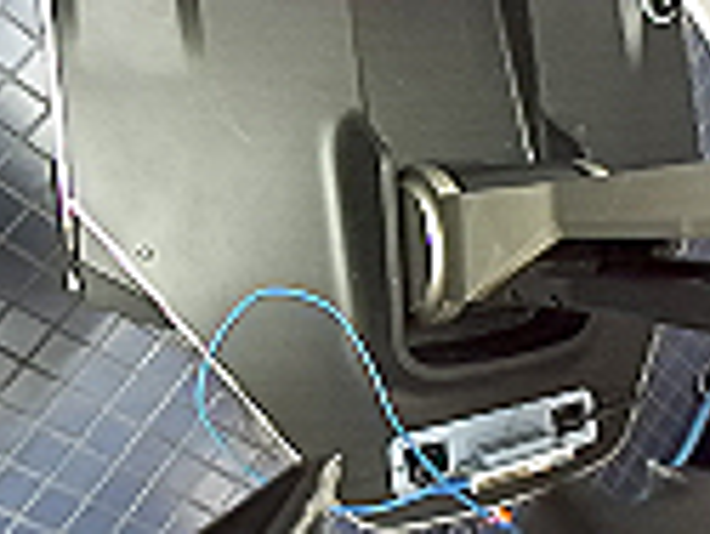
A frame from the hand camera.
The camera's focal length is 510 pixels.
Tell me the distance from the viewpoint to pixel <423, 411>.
43.3 cm

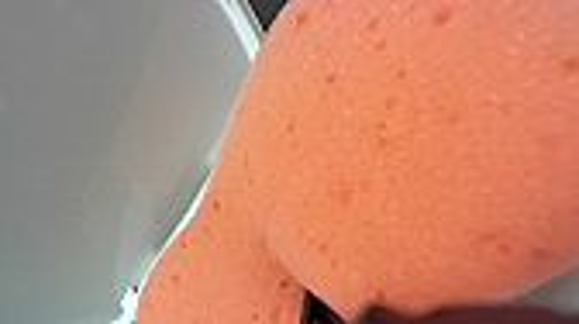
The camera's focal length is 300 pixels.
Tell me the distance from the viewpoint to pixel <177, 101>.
22.5 cm

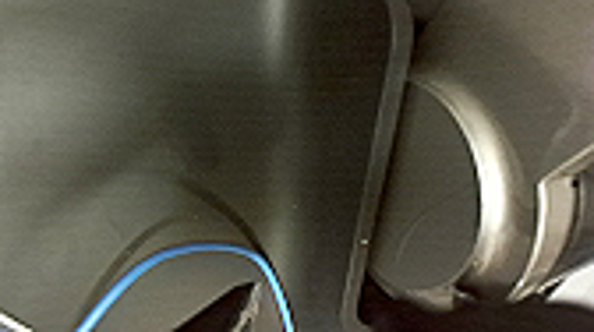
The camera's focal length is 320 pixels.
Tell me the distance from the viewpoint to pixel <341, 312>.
17.2 cm

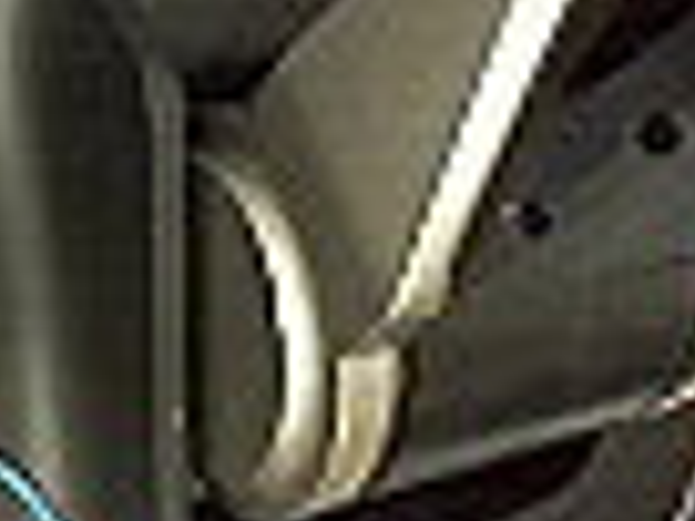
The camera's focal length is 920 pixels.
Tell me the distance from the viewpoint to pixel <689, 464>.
48.6 cm

